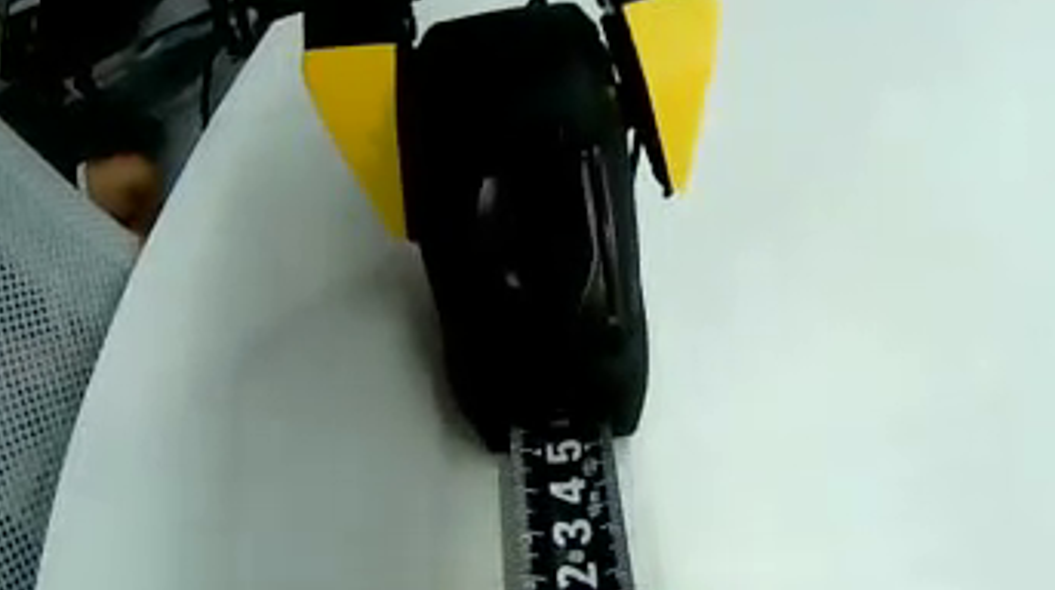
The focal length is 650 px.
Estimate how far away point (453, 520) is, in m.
0.15
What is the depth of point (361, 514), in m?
0.15
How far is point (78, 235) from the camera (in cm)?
21.3
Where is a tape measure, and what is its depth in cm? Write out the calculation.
Location: (570, 579)
Edges: (508, 566), (624, 549)
Span in the image = sqrt((624 - 508)^2 + (566 - 549)^2) = 117 px
Real span ≈ 2.3 cm
Distance from the camera = focal length * real span / span in the image = 650 * 2.3 / 117 = 12.8 cm
